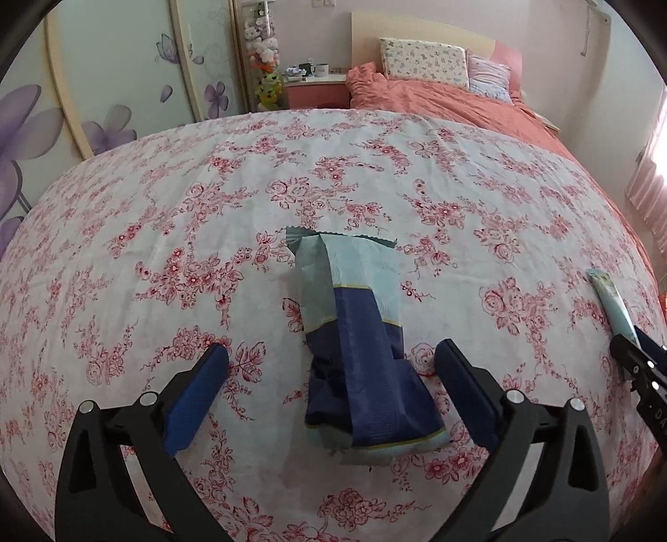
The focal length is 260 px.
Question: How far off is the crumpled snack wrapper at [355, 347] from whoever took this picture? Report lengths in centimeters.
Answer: 8.1 cm

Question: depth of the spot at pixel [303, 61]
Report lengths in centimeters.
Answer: 153.5 cm

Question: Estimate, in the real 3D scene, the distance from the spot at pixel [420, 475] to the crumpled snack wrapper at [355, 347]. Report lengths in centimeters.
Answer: 7.0 cm

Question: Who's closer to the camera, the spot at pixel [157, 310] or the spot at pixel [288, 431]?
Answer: The spot at pixel [288, 431]

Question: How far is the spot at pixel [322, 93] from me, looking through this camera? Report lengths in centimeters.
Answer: 147.5 cm

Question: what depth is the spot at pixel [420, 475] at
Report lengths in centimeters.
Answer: 8.1 cm

